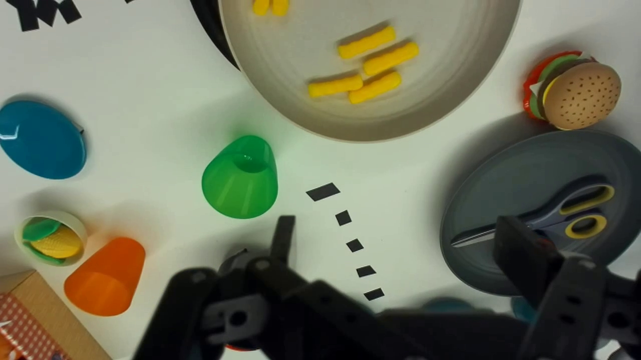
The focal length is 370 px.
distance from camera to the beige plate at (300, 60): 14 inches
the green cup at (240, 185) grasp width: 3 inches
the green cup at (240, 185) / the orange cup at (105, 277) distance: 8 inches
